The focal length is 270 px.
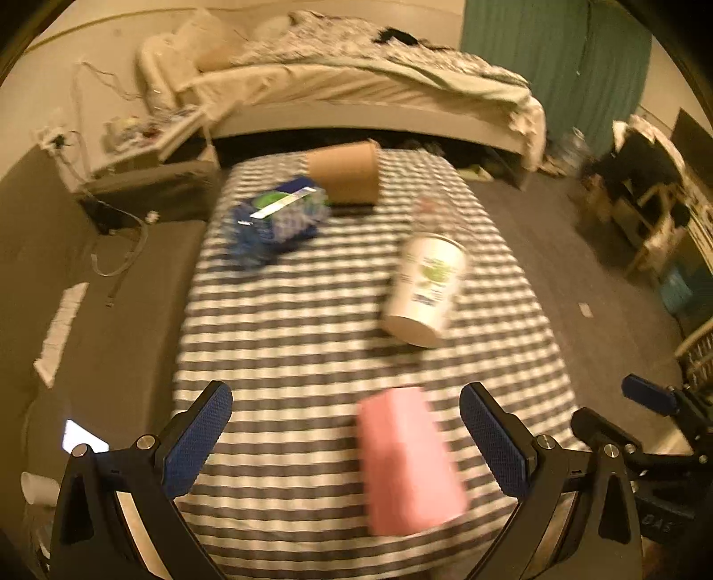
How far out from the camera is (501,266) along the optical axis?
304 mm

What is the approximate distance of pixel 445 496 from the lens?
0.414 feet

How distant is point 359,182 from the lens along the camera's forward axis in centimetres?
30.2

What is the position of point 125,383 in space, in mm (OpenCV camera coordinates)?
(-443, 155, 404)

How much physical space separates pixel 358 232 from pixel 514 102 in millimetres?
1367

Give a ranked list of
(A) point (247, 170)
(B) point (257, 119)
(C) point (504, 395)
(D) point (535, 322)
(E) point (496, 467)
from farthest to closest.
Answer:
1. (B) point (257, 119)
2. (A) point (247, 170)
3. (D) point (535, 322)
4. (C) point (504, 395)
5. (E) point (496, 467)

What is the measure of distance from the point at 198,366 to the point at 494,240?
38.6 centimetres

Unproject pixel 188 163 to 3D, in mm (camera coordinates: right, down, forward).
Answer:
(-436, -393, 591)

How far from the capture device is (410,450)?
0.146 meters

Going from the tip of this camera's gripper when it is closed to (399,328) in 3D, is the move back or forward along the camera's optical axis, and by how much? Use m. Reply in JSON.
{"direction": "forward", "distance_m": 0.096}

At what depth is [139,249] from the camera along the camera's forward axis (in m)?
0.585

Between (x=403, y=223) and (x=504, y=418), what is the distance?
299 mm

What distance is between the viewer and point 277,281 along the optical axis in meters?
0.280

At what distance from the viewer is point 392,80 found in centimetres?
94.0

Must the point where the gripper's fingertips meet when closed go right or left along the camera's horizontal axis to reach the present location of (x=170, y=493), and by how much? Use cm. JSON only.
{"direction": "left", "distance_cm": 5.1}

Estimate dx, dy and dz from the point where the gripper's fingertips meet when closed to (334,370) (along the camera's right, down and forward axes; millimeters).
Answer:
(-10, 21, 101)

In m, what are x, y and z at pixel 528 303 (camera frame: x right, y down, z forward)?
(0.216, -0.003, 0.275)

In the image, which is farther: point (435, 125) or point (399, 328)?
point (435, 125)

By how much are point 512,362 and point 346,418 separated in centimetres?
17.1

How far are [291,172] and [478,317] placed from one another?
1.146ft

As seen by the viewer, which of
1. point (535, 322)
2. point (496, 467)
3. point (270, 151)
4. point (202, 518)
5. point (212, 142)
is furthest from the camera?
point (270, 151)

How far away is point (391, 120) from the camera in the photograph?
1105 millimetres

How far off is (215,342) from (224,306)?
4.1 centimetres

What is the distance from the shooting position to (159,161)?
28.14 inches

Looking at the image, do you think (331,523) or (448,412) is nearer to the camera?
(331,523)

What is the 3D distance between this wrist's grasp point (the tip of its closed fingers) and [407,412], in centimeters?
6.3
